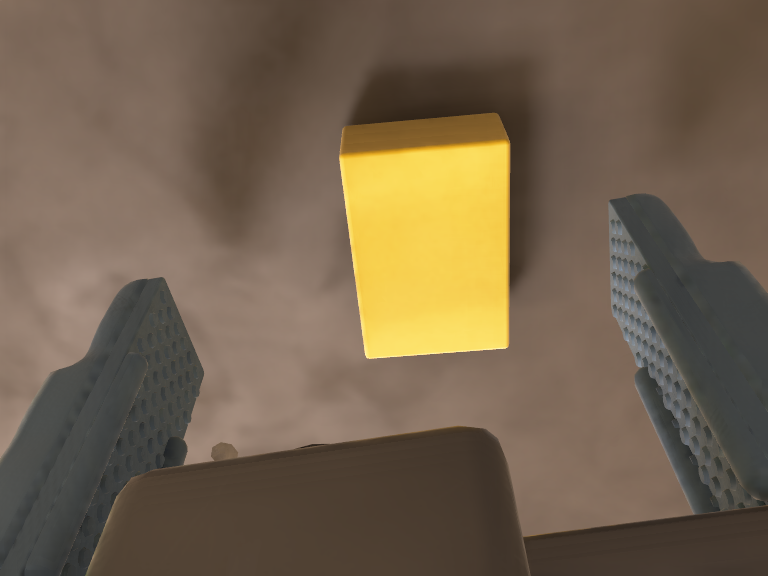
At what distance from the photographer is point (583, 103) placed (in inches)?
6.41

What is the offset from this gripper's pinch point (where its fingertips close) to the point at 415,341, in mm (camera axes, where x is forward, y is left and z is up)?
(18, -6, -12)

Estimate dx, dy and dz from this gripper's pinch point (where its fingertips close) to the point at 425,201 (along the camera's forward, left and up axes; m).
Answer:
(-0.002, -0.007, 0.020)

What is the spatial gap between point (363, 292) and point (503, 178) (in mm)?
42

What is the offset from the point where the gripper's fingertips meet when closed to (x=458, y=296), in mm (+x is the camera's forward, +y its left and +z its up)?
(11, -16, -1)

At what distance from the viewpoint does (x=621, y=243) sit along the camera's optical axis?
0.14 metres

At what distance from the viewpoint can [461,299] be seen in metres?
0.17

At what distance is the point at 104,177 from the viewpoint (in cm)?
17.2

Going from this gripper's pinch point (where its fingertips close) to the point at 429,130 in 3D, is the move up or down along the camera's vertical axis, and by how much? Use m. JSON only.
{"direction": "up", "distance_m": 0.035}

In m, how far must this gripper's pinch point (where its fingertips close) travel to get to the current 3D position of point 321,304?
0.04

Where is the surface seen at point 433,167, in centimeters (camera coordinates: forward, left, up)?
(15.2, -1.0, 2.5)

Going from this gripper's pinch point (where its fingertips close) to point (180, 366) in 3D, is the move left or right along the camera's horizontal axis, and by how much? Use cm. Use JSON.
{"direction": "left", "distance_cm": 4.6}

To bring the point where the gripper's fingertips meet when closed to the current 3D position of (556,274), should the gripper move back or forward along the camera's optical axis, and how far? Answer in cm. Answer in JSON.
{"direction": "forward", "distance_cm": 2.9}

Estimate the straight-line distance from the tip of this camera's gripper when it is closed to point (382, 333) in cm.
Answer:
2.0

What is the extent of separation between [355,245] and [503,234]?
0.109 ft

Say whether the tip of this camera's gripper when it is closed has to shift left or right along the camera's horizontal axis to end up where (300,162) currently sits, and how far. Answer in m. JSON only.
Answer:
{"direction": "left", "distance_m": 0.021}

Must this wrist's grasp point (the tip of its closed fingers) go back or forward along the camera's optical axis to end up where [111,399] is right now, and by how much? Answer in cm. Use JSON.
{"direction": "back", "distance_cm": 3.6}

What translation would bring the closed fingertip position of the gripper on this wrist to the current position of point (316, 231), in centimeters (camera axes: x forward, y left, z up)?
(2.2, 1.9, 1.5)

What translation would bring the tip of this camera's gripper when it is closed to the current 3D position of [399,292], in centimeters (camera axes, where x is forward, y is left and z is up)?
(1.0, -0.2, 0.0)

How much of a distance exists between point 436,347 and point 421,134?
0.174 feet
